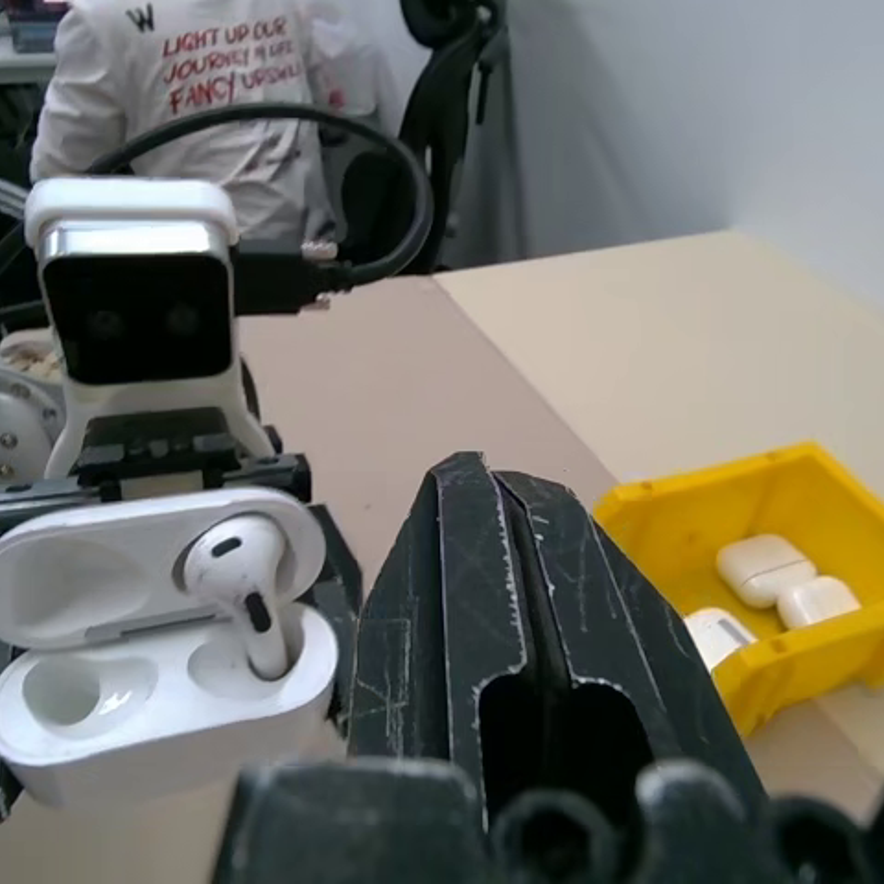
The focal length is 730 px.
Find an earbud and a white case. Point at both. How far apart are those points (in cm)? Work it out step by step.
Earbud: at (231, 562), depth ≈ 13.4 cm
White case: at (137, 700), depth ≈ 13.6 cm
Offset across the image ≈ 3.2 cm
Depth offset = 13.6 − 13.4 = 0.2 cm
Straight-line distance = √(offset across the image² + depth offset²) = √(3.2² + 0.2²) = 3.2 cm
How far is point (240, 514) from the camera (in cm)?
14.0
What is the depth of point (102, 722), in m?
0.132
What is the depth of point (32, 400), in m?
0.236
